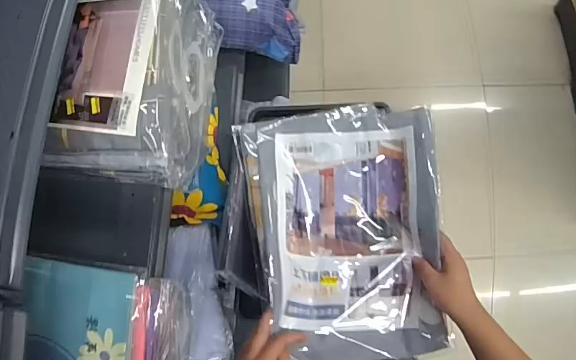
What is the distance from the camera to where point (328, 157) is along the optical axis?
2.065 ft

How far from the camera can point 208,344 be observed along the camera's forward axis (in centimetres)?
87.6

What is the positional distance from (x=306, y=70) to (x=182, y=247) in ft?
3.15

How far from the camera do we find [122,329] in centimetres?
54.0

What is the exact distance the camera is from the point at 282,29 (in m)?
0.99

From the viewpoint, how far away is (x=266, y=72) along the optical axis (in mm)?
1412

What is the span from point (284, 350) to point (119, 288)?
9.29 inches

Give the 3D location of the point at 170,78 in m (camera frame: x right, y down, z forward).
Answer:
(-0.161, -0.141, 0.580)

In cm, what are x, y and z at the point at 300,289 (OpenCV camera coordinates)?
(1.9, 14.3, 56.0)

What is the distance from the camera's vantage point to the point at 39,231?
82.0 cm

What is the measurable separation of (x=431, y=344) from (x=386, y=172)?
24.8 centimetres

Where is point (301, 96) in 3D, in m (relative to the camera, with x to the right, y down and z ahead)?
(0.052, -0.305, 1.592)

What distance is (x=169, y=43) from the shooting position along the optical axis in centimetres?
58.1

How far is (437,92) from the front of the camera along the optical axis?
4.321ft

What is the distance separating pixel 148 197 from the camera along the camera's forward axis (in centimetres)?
69.6

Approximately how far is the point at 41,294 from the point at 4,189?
0.29 metres
